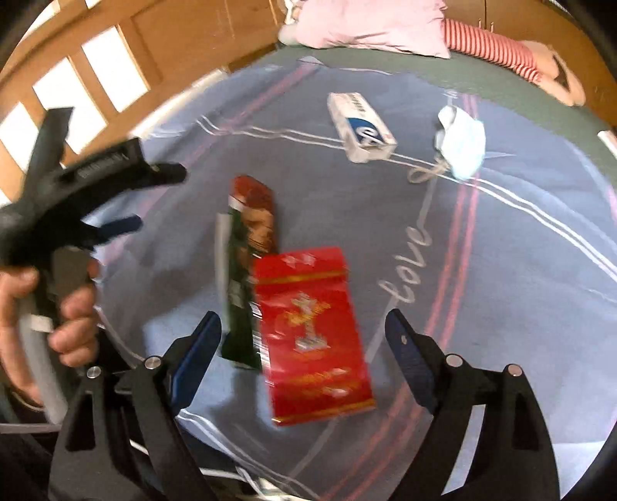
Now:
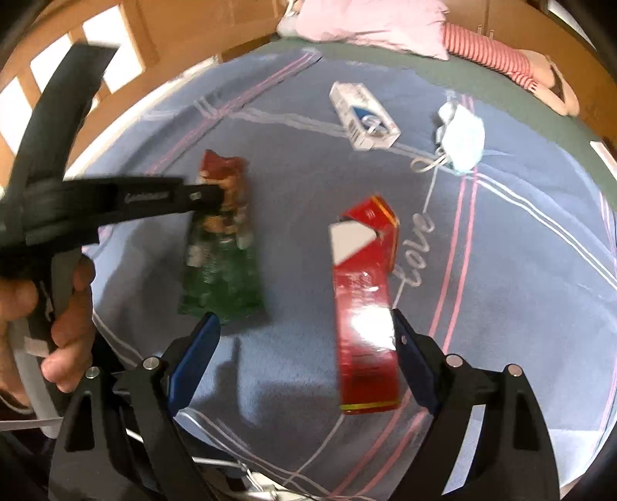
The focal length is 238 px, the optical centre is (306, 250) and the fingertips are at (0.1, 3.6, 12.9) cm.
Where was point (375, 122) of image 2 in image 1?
[370, 134]
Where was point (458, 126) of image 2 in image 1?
[457, 132]
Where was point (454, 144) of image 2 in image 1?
[451, 151]
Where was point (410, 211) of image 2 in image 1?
[406, 224]
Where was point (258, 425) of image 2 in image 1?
[258, 432]
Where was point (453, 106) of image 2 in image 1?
[453, 109]
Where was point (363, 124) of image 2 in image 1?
[359, 136]
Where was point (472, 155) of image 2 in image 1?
[472, 161]
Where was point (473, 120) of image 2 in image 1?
[473, 124]
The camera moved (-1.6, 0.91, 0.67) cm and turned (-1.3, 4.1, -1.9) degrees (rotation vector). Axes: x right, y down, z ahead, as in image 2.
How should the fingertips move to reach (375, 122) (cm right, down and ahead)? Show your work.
Same point in image 1: (370, 134)
Lens distortion: too large to triangulate
Estimated depth: about 21.9 cm
Right of the camera: about 7.3 cm
Down from the camera: about -13.6 cm
From the fingertips = (right, down, depth) - fingertips = (7.3, -13.6, 21.9) - (0.1, 3.6, 12.9) = (7.2, -17.2, 9.0) cm
Would the fingertips close on that exact spot? no
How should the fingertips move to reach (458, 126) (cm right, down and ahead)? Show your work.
Same point in image 1: (457, 132)
Lens distortion: too large to triangulate
Estimated depth: about 17.3 cm
Right of the camera: about 14.8 cm
Down from the camera: about -12.1 cm
From the fingertips = (right, down, depth) - fingertips = (14.8, -12.1, 17.3) - (0.1, 3.6, 12.9) = (14.7, -15.7, 4.4) cm
Would the fingertips close on that exact spot? no
